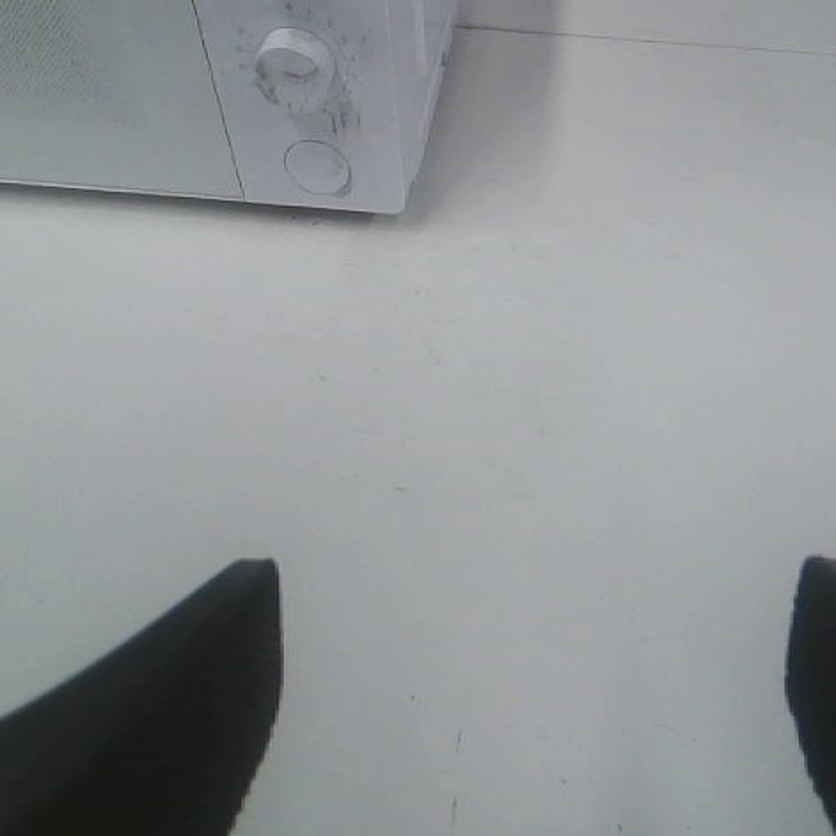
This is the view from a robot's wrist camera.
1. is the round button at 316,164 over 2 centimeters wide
yes
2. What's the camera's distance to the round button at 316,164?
49.2 centimeters
